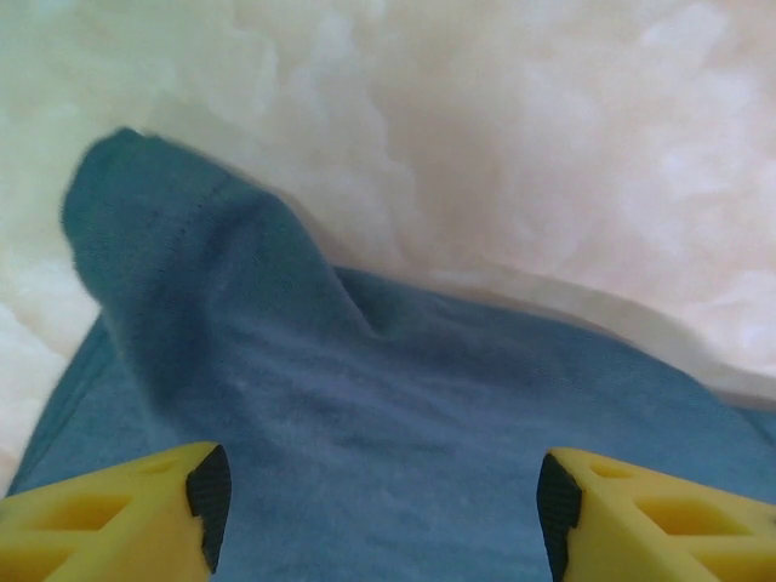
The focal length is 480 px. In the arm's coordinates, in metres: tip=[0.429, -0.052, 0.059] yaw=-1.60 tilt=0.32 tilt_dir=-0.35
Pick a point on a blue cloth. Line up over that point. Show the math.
Blue cloth: at (386, 415)
Going straight down, the gripper lands at: (370, 404)
Offset right in the picture ≈ 0.005 m
Offset up in the picture ≈ -0.004 m
Picture right, in the arm's axes = (cos(yaw), sin(yaw)) = (cos(-1.60), sin(-1.60)) = (-0.029, -1.000)
Picture up, in the arm's axes = (-sin(yaw), cos(yaw)) = (1.000, -0.029)
Move = offset right × picture right + offset up × picture up = 0.005 × (-0.029, -1.000) + (-0.004) × (1.000, -0.029) = (-0.004, -0.005) m
New position = tip + move = (0.429, -0.052) + (-0.004, -0.005) = (0.425, -0.057) m
Distance to move = √((-0.004)² + (-0.005)²) = 0.006 m
Lined up already (within 0.02 m)? 0.006 < 0.02, so yes
